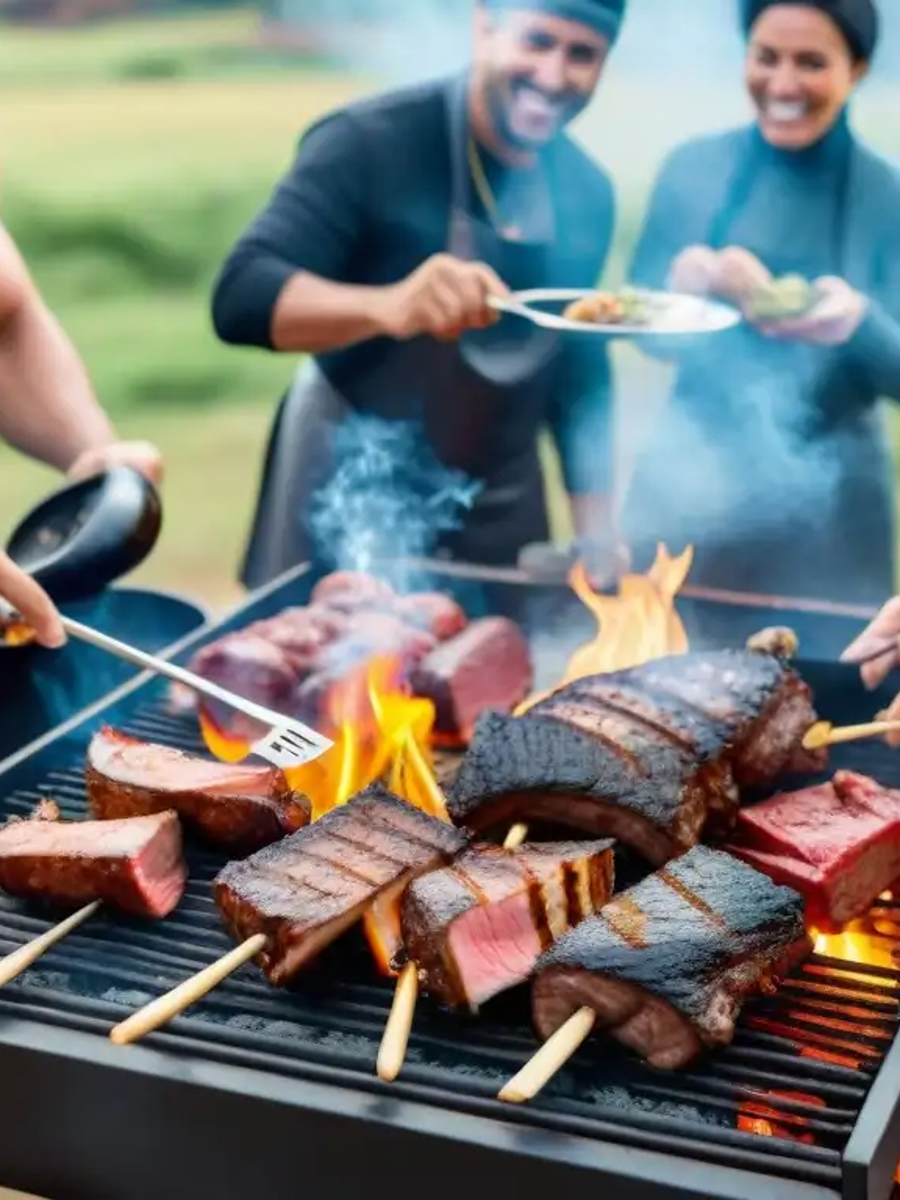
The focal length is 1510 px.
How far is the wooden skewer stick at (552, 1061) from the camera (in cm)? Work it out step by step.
Endpoints: (594, 1011), (508, 1103)
Physical size ≈ 18.1 cm
Size in the image = √((594 − 508)² + (1103 − 1011)²) = 126 px
Depth = focal length × physical size ÷ size in the image = 1510 × 18.1 ÷ 126 = 216.9 cm
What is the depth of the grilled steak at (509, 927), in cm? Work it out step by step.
Endpoints: (414, 965), (609, 840)
Physical size ≈ 37.3 cm
Size in the image = √((609 − 414)² + (965 − 840)²) = 232 px
Depth = focal length × physical size ÷ size in the image = 1510 × 37.3 ÷ 232 = 242.8 cm
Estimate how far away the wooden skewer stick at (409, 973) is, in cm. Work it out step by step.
Endpoints: (516, 824), (378, 1077)
Physical size ≈ 43.1 cm
Size in the image = √((516 − 378)² + (1077 − 824)²) = 288 px
Depth = focal length × physical size ÷ size in the image = 1510 × 43.1 ÷ 288 = 226.0 cm
